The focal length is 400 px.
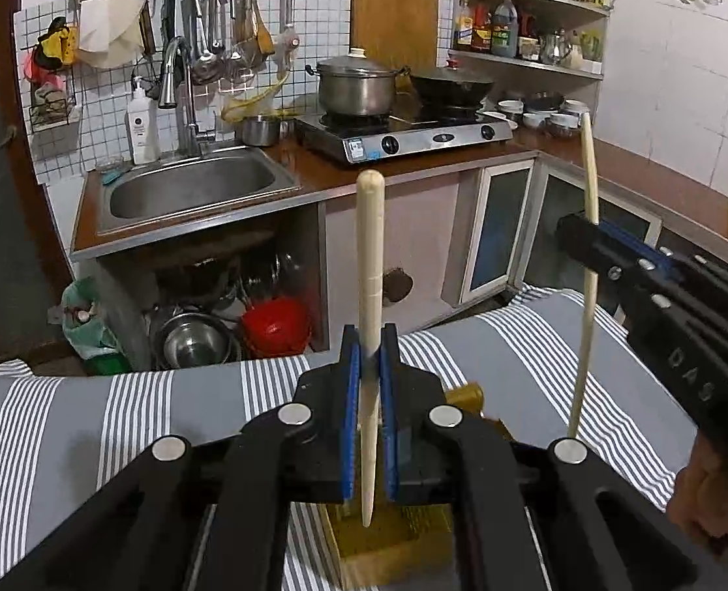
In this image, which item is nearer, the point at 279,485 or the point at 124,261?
the point at 279,485

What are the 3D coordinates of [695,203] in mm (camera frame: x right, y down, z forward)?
(1166, -273, 1034)

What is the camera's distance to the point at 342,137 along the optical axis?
1038mm

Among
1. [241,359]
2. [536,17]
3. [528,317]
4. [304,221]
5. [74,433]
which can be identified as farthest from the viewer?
[536,17]

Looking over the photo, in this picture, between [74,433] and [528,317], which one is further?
[528,317]

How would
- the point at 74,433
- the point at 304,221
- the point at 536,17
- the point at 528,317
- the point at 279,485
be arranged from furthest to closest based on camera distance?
the point at 536,17 > the point at 304,221 > the point at 528,317 > the point at 74,433 > the point at 279,485

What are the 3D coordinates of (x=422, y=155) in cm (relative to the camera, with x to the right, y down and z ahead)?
(18.2, -43.2, 118.8)

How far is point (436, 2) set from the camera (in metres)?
1.366

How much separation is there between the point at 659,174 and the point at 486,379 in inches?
55.78

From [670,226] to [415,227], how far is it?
86.3 cm

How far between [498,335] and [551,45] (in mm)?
1512

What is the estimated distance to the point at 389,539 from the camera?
329 mm

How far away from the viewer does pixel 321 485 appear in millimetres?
73

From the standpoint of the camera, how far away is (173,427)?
404 mm

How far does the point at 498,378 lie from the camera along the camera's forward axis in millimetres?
492

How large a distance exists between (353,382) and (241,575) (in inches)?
2.30

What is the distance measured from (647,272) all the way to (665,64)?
72.76 inches

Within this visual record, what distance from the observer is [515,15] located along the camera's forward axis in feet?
4.536

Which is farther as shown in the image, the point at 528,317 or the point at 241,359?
the point at 241,359

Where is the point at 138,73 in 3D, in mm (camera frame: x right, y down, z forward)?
(-717, -668, 975)

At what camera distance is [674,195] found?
108.8 cm

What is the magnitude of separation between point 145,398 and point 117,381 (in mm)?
57

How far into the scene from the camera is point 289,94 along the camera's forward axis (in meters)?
1.308
